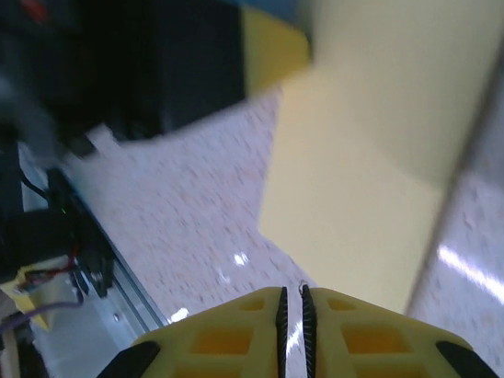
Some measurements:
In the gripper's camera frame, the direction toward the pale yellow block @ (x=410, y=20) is up.
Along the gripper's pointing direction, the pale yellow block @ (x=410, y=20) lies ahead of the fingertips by 0.072 m.
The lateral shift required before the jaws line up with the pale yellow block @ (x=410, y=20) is 0.042 m to the right.
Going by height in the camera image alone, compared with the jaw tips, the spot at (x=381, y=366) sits lower.
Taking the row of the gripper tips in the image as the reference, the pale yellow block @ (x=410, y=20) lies above it.
